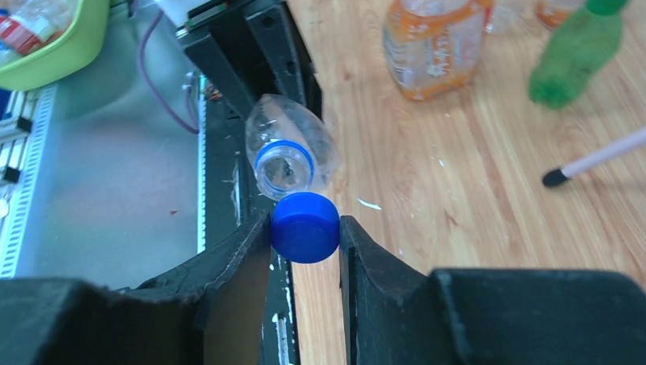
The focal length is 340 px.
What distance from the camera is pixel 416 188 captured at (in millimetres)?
434

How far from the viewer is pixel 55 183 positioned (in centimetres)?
59.4

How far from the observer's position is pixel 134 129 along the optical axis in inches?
23.44

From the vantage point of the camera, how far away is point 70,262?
52.2 cm

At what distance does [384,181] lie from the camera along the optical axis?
0.45m

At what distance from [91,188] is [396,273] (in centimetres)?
63.7

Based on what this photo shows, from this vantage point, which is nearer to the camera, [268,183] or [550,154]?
[268,183]

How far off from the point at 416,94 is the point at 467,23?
103mm

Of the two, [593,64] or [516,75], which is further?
[516,75]

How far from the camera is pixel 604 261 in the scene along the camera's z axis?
0.36 meters

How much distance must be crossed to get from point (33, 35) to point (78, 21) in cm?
9.6

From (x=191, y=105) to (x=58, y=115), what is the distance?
30.9 cm

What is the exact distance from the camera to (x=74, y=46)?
24.85 inches

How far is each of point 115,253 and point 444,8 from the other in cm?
54.6

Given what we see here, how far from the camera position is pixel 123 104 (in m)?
0.63

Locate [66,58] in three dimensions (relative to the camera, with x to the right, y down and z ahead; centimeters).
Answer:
(-49.2, -23.9, 64.0)

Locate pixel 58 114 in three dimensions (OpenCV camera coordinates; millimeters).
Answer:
(-524, -136, 663)

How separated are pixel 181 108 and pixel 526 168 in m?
0.53

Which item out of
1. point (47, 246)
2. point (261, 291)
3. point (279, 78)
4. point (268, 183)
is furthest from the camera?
point (47, 246)

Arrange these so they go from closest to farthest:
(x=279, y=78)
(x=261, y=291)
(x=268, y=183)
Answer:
1. (x=261, y=291)
2. (x=268, y=183)
3. (x=279, y=78)

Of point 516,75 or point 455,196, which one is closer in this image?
point 455,196

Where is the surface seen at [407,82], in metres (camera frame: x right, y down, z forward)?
(0.106, -0.126, 0.427)

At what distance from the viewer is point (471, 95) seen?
0.46 metres
